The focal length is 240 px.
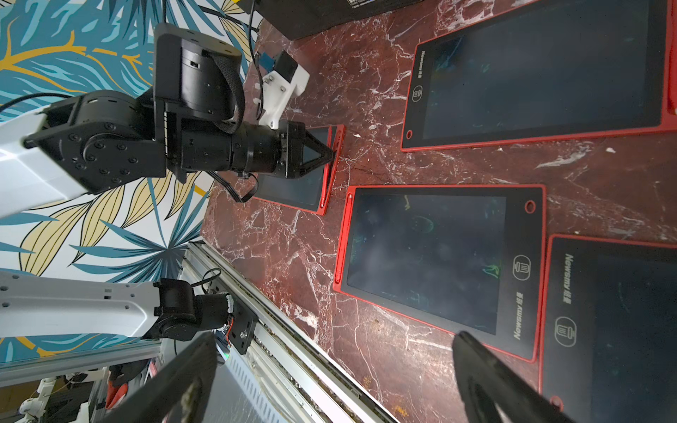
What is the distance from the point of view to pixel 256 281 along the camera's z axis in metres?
0.466

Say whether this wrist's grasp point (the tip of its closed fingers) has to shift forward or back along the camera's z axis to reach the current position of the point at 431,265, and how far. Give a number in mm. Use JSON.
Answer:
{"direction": "forward", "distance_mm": 167}

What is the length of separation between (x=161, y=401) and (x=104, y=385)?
1199 mm

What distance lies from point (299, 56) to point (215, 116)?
0.365 meters

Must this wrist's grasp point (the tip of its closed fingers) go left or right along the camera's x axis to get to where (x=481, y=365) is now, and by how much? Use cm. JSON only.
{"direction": "right", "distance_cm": 4.8}

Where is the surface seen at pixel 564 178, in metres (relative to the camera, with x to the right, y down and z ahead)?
(0.204, -0.024, 0.208)

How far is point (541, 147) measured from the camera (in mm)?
223

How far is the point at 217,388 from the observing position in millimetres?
472

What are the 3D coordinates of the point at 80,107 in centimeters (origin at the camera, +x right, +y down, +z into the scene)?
(-22.1, -8.3, 20.8)

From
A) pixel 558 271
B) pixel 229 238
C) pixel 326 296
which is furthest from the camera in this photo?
pixel 229 238

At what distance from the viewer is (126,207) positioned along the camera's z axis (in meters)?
0.589

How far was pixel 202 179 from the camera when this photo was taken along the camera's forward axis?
70.3 centimetres

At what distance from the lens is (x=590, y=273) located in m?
0.186

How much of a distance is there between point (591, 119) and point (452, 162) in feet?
0.363

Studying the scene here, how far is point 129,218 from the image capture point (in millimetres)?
598

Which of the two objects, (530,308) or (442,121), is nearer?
(530,308)

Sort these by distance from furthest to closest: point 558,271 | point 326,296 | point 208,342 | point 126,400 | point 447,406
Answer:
point 326,296 > point 447,406 > point 558,271 > point 208,342 > point 126,400

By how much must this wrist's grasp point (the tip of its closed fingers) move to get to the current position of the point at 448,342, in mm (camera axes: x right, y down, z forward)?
(117, 76, 146)

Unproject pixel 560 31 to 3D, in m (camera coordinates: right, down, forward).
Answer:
(0.219, -0.158, 0.228)

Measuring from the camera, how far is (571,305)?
18.9cm

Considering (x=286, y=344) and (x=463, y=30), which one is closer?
(x=463, y=30)

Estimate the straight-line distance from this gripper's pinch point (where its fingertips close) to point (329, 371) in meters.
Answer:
0.285

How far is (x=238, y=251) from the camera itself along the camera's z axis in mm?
530

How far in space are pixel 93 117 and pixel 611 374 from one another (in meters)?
0.436

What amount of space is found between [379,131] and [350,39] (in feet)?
0.637

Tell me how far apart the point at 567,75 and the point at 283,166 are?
295 millimetres
